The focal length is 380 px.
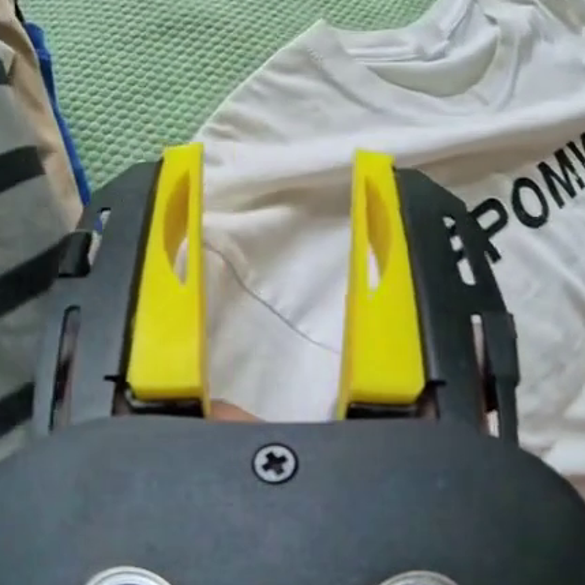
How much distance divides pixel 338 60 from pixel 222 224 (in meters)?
0.136

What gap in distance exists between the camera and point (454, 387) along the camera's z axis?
7.2cm

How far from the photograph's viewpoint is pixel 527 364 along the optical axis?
246 mm

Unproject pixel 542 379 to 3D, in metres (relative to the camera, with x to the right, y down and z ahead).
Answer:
(0.183, 0.076, 0.256)

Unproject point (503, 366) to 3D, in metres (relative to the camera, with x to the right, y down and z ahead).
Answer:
(0.044, 0.018, 0.076)

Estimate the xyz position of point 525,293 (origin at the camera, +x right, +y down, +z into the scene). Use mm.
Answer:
(164, 10, 248)

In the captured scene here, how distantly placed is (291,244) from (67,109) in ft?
0.498

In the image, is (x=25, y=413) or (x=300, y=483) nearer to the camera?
(x=300, y=483)

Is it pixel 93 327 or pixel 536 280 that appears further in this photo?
pixel 536 280

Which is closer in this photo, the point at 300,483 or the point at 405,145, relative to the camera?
the point at 300,483

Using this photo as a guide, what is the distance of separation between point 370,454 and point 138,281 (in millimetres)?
58

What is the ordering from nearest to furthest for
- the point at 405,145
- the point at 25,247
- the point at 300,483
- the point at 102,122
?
1. the point at 300,483
2. the point at 25,247
3. the point at 102,122
4. the point at 405,145

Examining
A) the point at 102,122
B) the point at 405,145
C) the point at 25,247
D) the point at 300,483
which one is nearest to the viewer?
the point at 300,483

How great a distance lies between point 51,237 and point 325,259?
0.140m

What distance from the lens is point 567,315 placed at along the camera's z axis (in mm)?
256

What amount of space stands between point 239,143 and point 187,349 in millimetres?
162

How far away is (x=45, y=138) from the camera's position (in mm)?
138

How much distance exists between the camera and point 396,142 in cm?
21.9

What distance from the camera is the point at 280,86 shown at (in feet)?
0.690

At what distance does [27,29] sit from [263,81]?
14.0 cm

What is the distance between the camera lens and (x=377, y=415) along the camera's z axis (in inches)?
2.91

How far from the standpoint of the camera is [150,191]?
0.095 metres

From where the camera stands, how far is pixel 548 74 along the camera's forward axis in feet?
0.825
